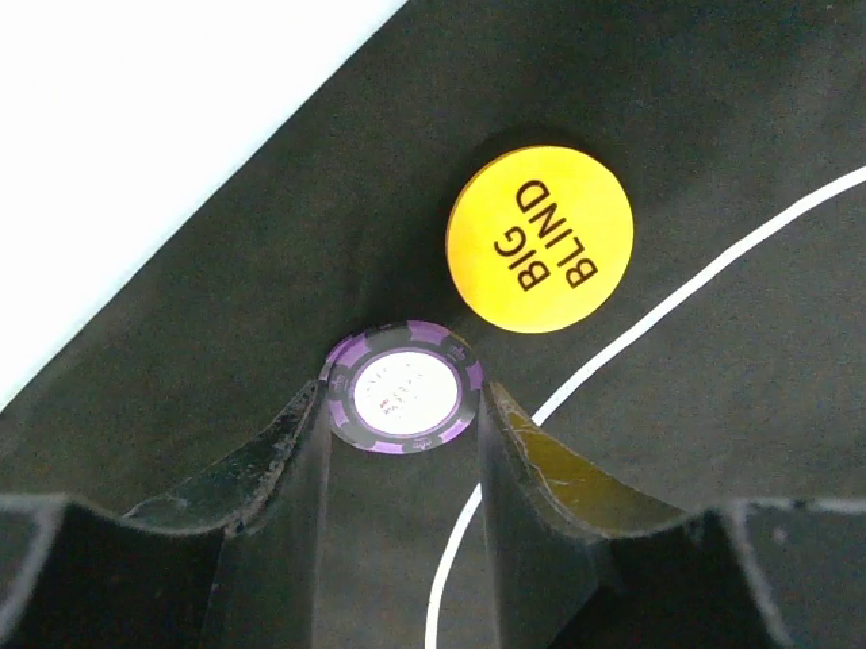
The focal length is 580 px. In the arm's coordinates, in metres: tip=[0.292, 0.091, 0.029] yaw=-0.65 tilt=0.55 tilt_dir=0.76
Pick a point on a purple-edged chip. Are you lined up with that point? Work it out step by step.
Purple-edged chip: pixel (399, 371)
Where the gripper would land: (408, 390)
Offset right in the picture ≈ -0.002 m
Offset up in the picture ≈ 0.006 m
Picture right, in the arm's axes = (cos(yaw), sin(yaw)) = (cos(-0.65), sin(-0.65)) = (0.796, -0.605)
Picture up, in the arm's axes = (-sin(yaw), cos(yaw)) = (0.605, 0.796)
Move = offset right × picture right + offset up × picture up = -0.002 × (0.796, -0.605) + 0.006 × (0.605, 0.796) = (0.002, 0.006) m
New position = tip + move = (0.292, 0.091) + (0.002, 0.006) = (0.294, 0.097) m
Distance to move = √(0.002² + 0.006²) = 0.006 m
Lined up (within 0.02 m)? 0.006 < 0.02, so yes
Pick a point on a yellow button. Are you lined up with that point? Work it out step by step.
Yellow button: pixel (539, 230)
Where the gripper would land: (408, 390)
Offset right in the picture ≈ 0.036 m
Offset up in the picture ≈ 0.039 m
Picture right, in the arm's axes = (cos(yaw), sin(yaw)) = (cos(-0.65), sin(-0.65)) = (0.796, -0.605)
Picture up, in the arm's axes = (-sin(yaw), cos(yaw)) = (0.605, 0.796)
Move = offset right × picture right + offset up × picture up = 0.036 × (0.796, -0.605) + 0.039 × (0.605, 0.796) = (0.052, 0.009) m
New position = tip + move = (0.292, 0.091) + (0.052, 0.009) = (0.344, 0.100) m
Distance to move = √(0.052² + 0.009²) = 0.053 m
Lined up (within 0.02 m)? 0.053 ≥ 0.02, so no
